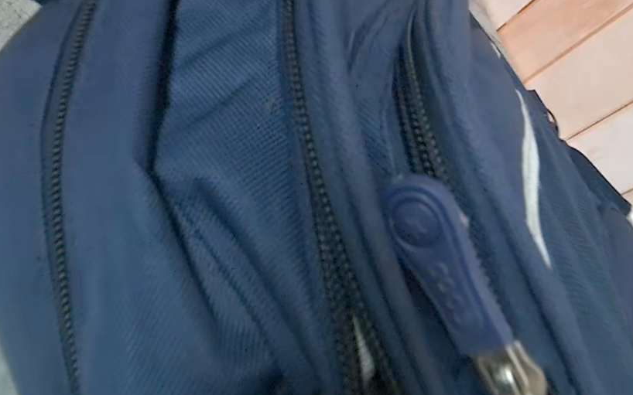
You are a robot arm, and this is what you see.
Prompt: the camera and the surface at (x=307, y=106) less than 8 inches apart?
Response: yep

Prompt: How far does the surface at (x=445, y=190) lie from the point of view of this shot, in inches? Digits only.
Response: 3.4

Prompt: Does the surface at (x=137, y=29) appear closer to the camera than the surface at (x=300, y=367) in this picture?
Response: nope

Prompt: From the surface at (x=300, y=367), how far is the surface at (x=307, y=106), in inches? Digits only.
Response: 1.7

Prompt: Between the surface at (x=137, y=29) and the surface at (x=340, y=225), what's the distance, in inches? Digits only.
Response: 2.5

